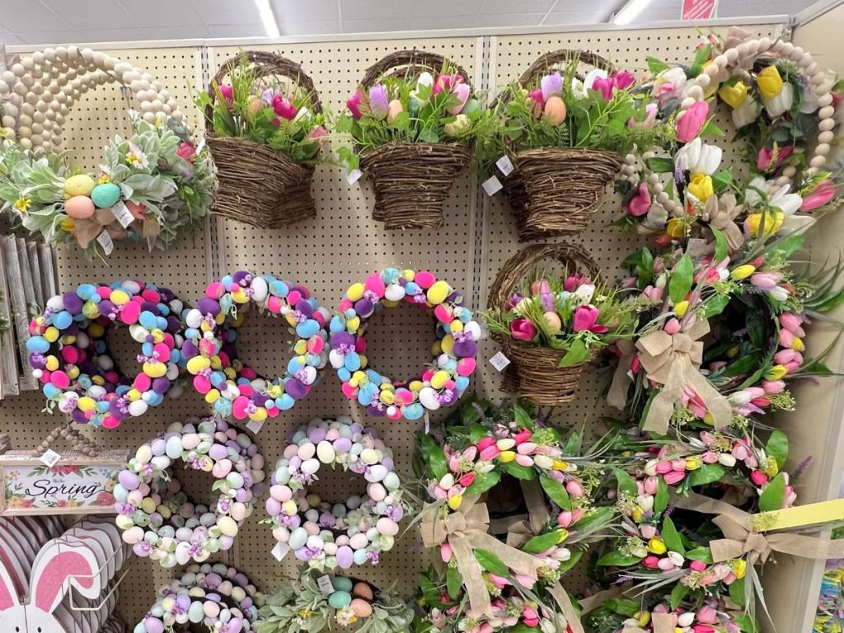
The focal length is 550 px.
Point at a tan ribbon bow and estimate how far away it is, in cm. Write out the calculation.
Location: (470, 540)
Opposite edges: (438, 512), (533, 577)
Size in pixels = sqrt((533 - 438)^2 + (577 - 512)^2) = 115 px
True size ≈ 27.5 cm
Distance from the camera = focal length * true size / size in pixels = 550 * 27.5 / 115 = 131.5 cm
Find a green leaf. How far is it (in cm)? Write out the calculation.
Location: (681, 279)
Opposite edges: (674, 302), (688, 255)
Size in pixels = sqrt((688 - 674)^2 + (302 - 255)^2) = 49 px
True size ≈ 11.0 cm
Distance from the camera = focal length * true size / size in pixels = 550 * 11.0 / 49 = 123.5 cm
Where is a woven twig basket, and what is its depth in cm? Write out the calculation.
Location: (557, 171)
Opposite edges: (550, 235), (570, 50)
Size in pixels = sqrt((570 - 550)^2 + (235 - 50)^2) = 186 px
True size ≈ 39.5 cm
Distance from the camera = focal length * true size / size in pixels = 550 * 39.5 / 186 = 116.8 cm
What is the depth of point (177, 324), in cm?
138.5
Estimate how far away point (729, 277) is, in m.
1.281
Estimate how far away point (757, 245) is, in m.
1.267
